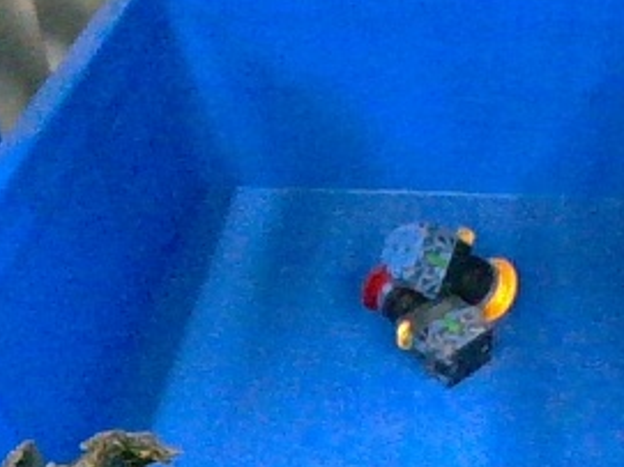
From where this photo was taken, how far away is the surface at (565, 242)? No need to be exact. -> 62 cm.
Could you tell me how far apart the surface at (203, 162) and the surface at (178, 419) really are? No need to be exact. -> 22 cm.
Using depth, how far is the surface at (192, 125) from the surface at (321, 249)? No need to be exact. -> 13 cm.
